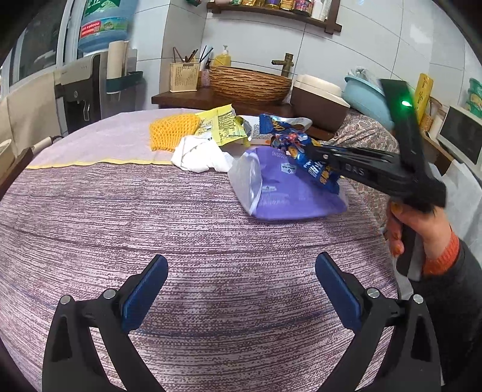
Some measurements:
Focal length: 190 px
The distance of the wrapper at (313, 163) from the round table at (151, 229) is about 8.5 inches.
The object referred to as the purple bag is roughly 5.5 inches long.
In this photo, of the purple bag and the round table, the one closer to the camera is the round table.
